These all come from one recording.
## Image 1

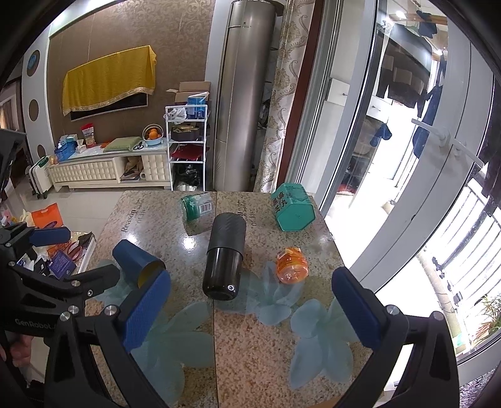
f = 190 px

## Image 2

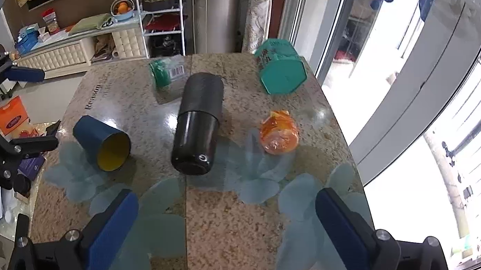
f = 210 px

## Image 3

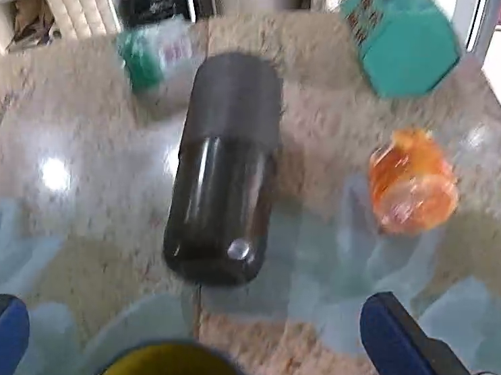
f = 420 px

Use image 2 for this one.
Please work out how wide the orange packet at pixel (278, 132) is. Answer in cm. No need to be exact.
7 cm
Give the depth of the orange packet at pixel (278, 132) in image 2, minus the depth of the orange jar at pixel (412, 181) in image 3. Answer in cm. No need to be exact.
8 cm
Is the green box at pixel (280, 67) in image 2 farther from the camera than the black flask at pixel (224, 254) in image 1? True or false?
True
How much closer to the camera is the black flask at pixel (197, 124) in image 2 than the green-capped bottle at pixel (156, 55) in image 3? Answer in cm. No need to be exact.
7 cm
